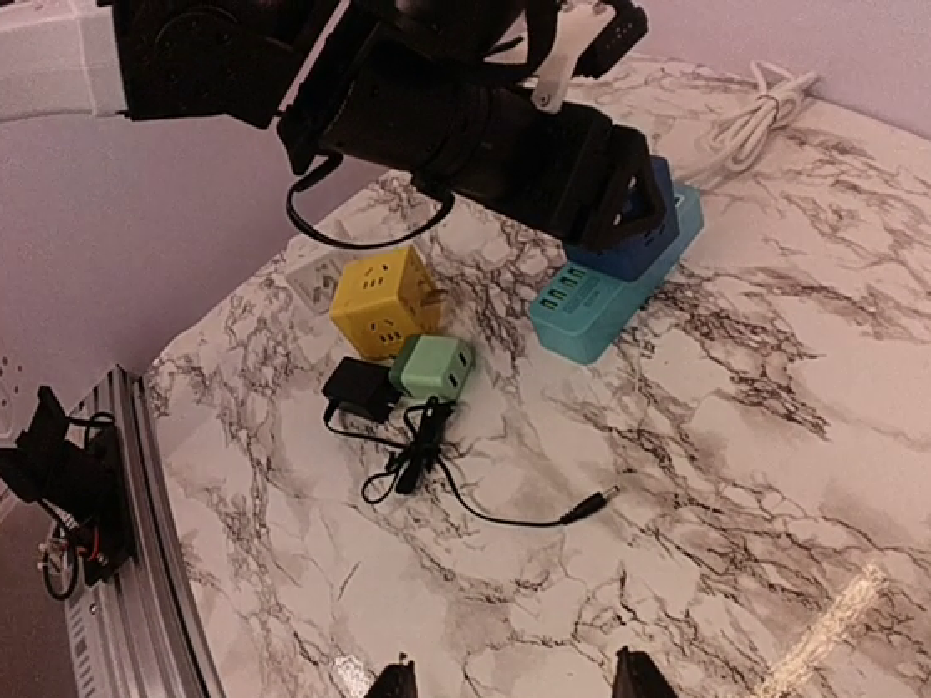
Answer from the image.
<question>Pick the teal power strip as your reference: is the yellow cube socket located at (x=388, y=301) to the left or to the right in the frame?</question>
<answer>left</answer>
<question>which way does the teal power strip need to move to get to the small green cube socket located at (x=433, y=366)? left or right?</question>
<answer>left</answer>
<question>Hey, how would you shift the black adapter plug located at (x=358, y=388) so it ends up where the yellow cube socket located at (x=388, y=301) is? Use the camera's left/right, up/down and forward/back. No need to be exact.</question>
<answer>1 inch right, 2 inches up and 0 inches back</answer>
